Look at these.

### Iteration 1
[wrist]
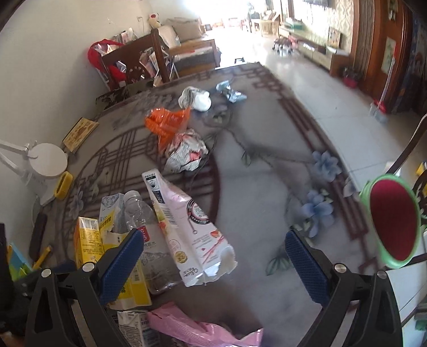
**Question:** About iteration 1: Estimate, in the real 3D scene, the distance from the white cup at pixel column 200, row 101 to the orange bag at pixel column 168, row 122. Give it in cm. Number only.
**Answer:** 9.4


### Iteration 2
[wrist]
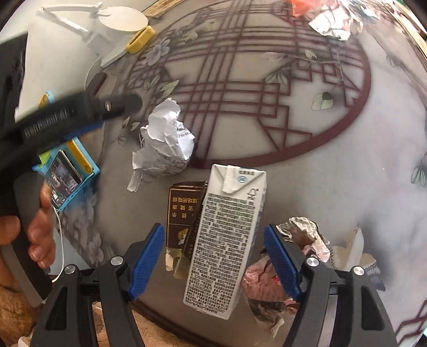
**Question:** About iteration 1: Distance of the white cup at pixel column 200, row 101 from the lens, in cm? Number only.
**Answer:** 39.4

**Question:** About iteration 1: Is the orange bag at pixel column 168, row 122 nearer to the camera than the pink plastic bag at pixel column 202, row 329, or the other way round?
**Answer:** pink plastic bag

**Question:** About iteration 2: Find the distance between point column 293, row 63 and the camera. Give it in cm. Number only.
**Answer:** 17.3

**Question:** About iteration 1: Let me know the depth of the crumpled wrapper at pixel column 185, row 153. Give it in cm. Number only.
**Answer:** 28.8

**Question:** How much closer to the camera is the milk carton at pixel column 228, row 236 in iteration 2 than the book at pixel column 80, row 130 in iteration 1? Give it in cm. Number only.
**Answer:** 45.9

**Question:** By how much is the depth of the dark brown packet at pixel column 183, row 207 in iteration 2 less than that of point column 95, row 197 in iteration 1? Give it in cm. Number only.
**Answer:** 18.0

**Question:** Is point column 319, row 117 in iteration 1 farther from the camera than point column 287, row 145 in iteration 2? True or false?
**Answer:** True

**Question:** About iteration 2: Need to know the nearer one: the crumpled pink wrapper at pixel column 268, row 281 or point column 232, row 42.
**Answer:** crumpled pink wrapper at pixel column 268, row 281

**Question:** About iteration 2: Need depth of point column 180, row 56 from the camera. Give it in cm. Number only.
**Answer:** 25.0

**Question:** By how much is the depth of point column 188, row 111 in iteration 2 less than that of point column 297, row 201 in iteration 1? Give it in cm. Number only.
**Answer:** 3.7

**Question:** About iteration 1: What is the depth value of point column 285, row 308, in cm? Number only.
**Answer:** 16.7

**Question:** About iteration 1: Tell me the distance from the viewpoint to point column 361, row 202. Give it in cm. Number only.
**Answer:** 21.6

